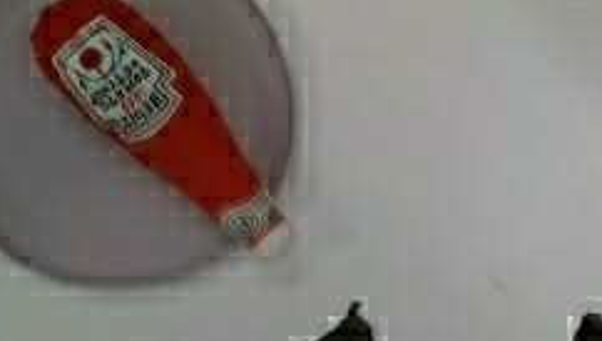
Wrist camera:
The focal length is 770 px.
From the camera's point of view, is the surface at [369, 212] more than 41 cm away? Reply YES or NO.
YES
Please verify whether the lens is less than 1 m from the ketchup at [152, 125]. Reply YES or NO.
YES
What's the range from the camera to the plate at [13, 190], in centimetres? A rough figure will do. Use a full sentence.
The distance between the lens and the plate at [13, 190] is 53 cm.
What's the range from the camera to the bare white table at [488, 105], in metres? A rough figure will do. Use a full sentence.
The depth of the bare white table at [488, 105] is 0.53 m.
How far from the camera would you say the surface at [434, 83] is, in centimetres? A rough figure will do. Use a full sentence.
The range from the camera to the surface at [434, 83] is 53 cm.
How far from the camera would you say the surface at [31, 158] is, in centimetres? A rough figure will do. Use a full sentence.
The surface at [31, 158] sits 53 cm from the camera.
